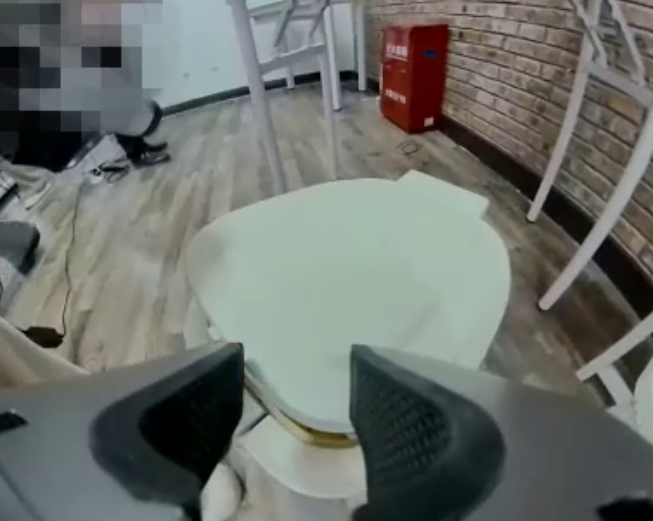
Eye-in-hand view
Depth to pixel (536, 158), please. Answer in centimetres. ~74.7 centimetres.
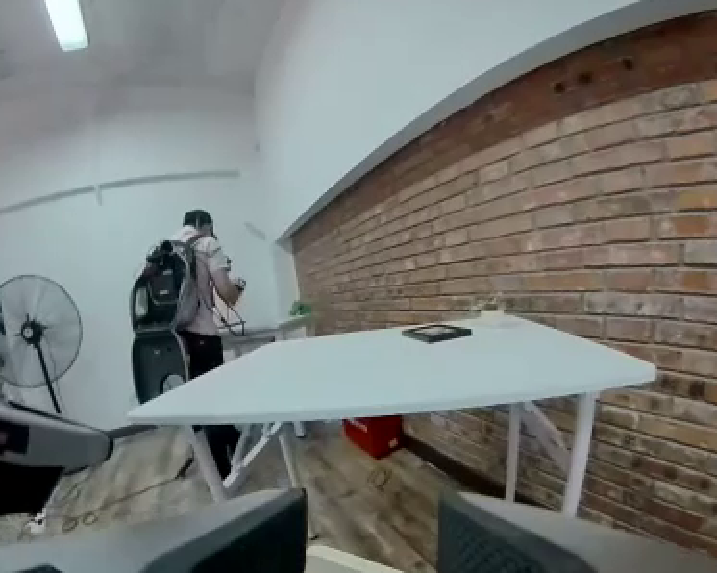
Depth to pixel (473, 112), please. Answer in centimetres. ~88.4 centimetres.
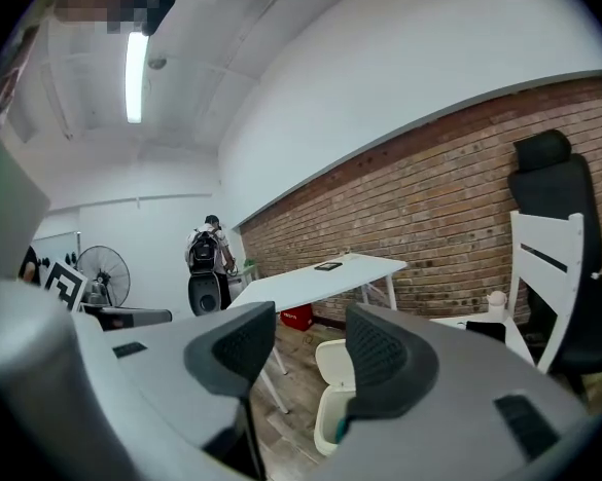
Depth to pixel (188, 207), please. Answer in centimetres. ~222.4 centimetres.
